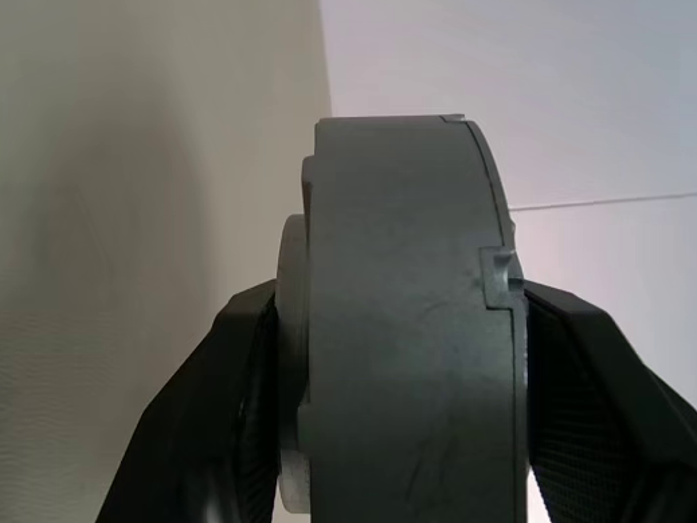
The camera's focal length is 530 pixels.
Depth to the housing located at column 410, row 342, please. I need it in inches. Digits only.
2.7
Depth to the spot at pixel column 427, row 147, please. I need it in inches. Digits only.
3.4
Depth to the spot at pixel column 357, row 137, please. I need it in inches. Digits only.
3.5
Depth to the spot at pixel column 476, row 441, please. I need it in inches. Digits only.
2.7
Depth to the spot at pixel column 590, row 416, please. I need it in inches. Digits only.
2.7
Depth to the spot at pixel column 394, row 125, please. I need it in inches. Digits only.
3.6
